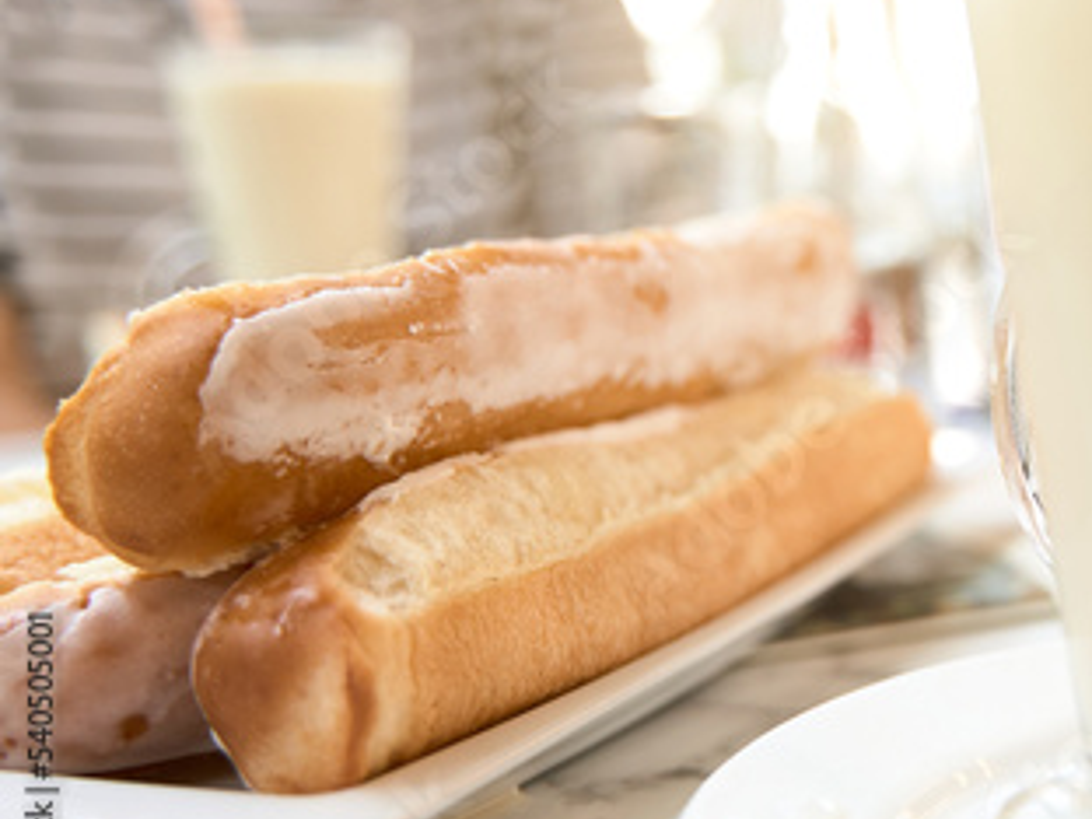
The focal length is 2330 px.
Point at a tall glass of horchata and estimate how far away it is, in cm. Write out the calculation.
Pixel: (295, 145)
Endpoints: (288, 19), (302, 271)
Size in the image = √((302 − 288)² + (271 − 19)²) = 252 px
Actual size ≈ 8.6 cm
Depth = focal length × actual size ÷ size in the image = 2330 × 8.6 ÷ 252 = 79.5 cm
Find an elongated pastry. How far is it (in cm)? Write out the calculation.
Pixel: (425, 372)
Endpoints: (54, 470), (852, 260)
Size in the image = √((852 − 54)² + (470 − 260)²) = 825 px
Actual size ≈ 13.7 cm
Depth = focal length × actual size ÷ size in the image = 2330 × 13.7 ÷ 825 = 38.7 cm
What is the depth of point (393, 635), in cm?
35.9
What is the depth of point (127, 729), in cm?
36.4
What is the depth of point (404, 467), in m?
0.39
